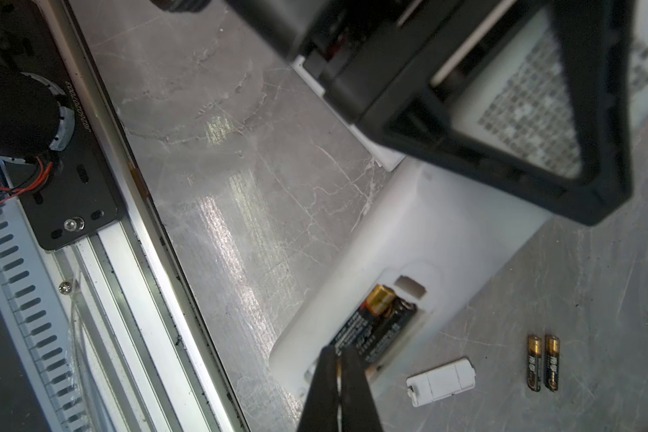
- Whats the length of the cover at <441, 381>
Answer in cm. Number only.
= 6.4
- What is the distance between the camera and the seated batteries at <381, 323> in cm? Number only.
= 10.9
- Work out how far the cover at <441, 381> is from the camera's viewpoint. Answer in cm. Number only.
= 26.3
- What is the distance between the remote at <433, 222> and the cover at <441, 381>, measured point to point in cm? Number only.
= 23.4
